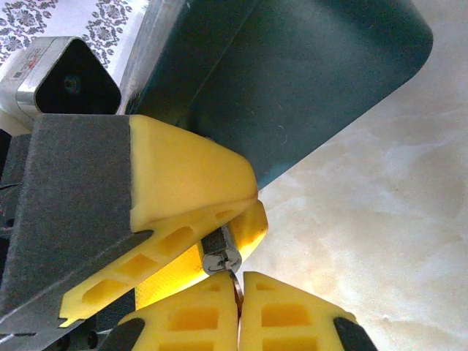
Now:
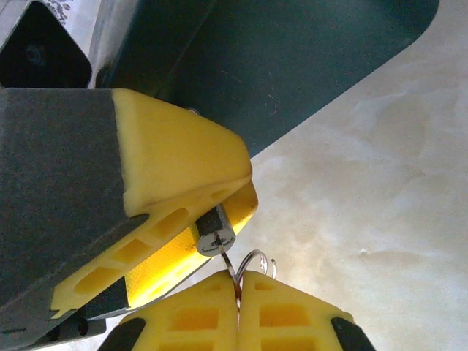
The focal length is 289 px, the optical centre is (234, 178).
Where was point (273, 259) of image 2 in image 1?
hidden
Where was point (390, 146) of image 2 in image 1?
[422, 202]
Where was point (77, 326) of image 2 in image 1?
moved
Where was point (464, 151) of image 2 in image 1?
out of view
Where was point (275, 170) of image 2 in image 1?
[297, 210]
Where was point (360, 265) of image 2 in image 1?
[381, 333]
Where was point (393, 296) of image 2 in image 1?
out of view
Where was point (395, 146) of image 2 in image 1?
[429, 203]
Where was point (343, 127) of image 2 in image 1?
[371, 174]
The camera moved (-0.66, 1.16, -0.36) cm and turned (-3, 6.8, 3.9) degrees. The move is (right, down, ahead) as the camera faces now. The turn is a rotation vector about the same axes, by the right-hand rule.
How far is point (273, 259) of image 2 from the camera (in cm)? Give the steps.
In image 1: hidden, so can't triangulate
Depth by eye ≈ 14.0 cm
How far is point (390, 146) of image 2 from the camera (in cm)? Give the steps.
In image 1: (422, 202)
Lens distortion: small
Corrected for the turn = (422, 202) rotated by (3, -6.8, -3.9) degrees = (377, 175)
Disparity in y = 175 − 146 = 29 px
Pixels from centre = 175 − 178 = -3 px
Depth = (focal length × move down − pixels from centre × move ahead) / disparity = (289 × 1.16 − (-3) × (-0.36)) / 29 = (335.24 − 1.08) / 29 = 334.16 / 29 = 11.5 cm
